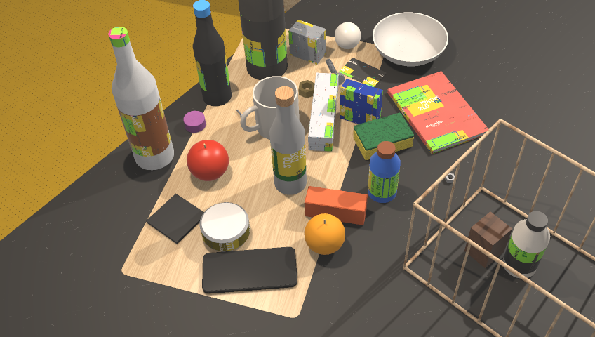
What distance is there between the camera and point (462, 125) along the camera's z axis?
1.351 metres

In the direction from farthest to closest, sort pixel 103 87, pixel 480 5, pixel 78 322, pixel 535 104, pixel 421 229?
pixel 103 87 > pixel 480 5 > pixel 535 104 > pixel 421 229 > pixel 78 322

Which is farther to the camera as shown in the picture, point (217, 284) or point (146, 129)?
point (146, 129)

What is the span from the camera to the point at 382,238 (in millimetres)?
1207

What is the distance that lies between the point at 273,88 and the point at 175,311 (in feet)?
1.559

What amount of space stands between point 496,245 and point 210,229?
1.555 feet

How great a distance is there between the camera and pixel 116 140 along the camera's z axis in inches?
91.07

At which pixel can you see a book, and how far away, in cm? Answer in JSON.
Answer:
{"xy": [437, 112], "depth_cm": 137.4}

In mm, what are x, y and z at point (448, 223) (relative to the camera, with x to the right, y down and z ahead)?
(263, 96, 1215)

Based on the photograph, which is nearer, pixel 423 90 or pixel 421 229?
pixel 421 229

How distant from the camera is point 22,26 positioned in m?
2.707

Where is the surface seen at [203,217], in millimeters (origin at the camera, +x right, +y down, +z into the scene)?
(-163, 84, 1205)

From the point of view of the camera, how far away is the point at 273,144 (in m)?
1.181

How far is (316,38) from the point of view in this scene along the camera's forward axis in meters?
1.439

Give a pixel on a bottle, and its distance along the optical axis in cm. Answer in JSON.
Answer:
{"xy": [288, 145], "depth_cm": 116.6}

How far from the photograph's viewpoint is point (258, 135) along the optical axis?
4.483 ft

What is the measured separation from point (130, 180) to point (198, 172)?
14.5 centimetres

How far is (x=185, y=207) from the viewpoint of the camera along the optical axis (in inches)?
49.41

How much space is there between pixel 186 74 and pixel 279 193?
1.335m
